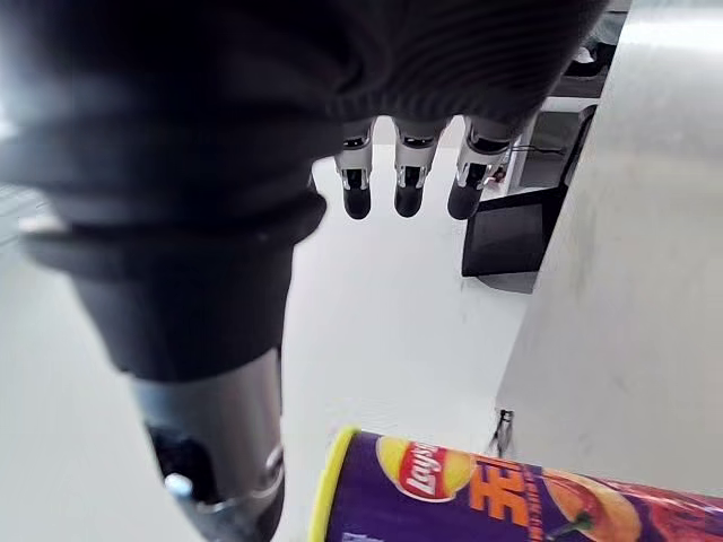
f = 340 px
[INFO] deeper object, the spot at pixel (398,92) vs the spot at pixel (628,160): the spot at pixel (628,160)
[INFO] the spot at pixel (373,113) to the spot at pixel (386,375) dist: 31.7 inches
[INFO] the spot at pixel (373,113) distance from lens: 2.9 inches
[INFO] the spot at pixel (293,366) to the spot at pixel (398,92) straight line: 33.0 inches
[INFO] the spot at pixel (621,272) depth from viewpoint: 15.3 inches
[INFO] distance from camera to the spot at pixel (293,366): 33.7 inches
[INFO] measured depth of the spot at pixel (386,375): 32.7 inches
